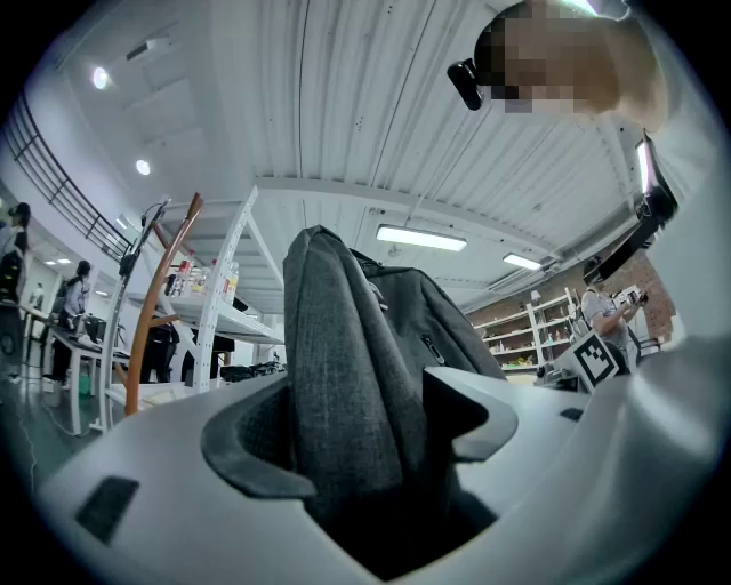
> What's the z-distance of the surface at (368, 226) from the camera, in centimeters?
220.7 cm
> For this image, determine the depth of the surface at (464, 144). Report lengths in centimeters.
112.8 cm
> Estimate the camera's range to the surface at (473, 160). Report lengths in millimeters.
1262 mm
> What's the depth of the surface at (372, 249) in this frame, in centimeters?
273.4 cm
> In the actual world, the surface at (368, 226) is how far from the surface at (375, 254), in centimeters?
69.9 cm
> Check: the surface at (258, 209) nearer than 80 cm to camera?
Nope
